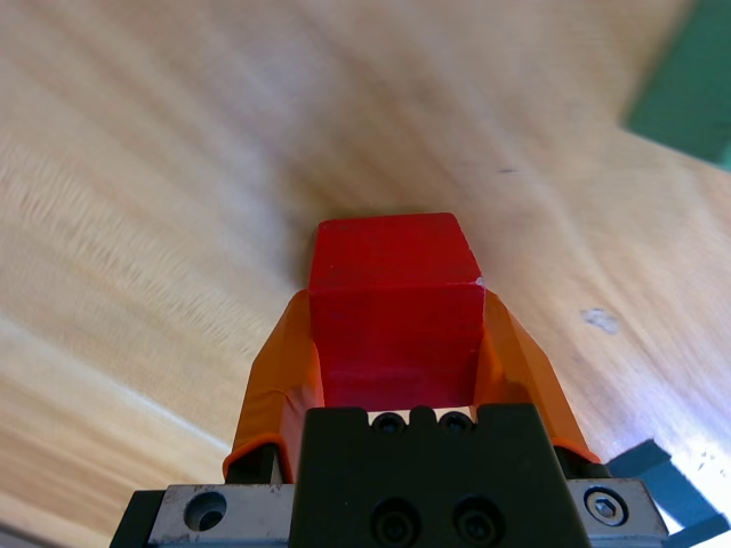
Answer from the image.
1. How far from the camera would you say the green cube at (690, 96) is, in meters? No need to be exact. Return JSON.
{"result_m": 0.12}
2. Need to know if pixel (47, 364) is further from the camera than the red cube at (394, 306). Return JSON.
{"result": true}
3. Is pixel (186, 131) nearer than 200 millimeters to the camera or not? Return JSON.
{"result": true}
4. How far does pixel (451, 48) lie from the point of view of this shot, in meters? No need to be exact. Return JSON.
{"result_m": 0.12}
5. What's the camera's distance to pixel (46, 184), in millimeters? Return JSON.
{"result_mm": 129}
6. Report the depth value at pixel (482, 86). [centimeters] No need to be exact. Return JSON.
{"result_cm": 12}
